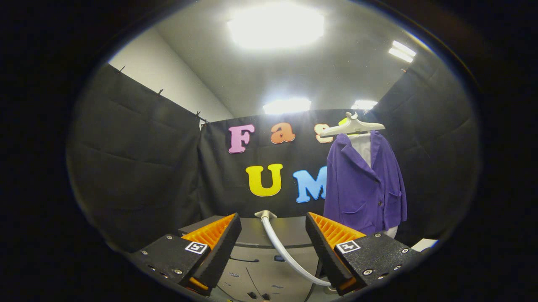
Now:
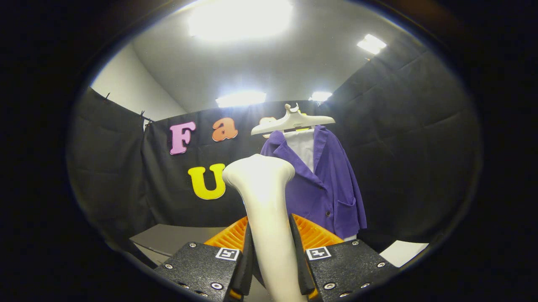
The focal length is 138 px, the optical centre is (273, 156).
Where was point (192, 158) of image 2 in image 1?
[250, 158]
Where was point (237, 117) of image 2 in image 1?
[293, 122]
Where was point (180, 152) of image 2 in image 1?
[238, 151]
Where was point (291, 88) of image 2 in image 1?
[337, 97]
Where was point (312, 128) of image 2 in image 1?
[368, 133]
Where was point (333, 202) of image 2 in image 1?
[384, 193]
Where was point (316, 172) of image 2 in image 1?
[373, 167]
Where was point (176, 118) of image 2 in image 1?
[234, 120]
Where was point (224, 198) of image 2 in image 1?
[278, 195]
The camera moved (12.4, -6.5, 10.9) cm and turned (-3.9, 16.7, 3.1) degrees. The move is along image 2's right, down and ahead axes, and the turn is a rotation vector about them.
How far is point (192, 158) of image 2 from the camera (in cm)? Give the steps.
Match in image 1: (250, 158)
Lens distortion: too large to triangulate
Depth ≈ 97.4 cm
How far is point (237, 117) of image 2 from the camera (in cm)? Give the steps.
Match in image 1: (293, 122)
Lens distortion: too large to triangulate
Depth ≈ 117.5 cm
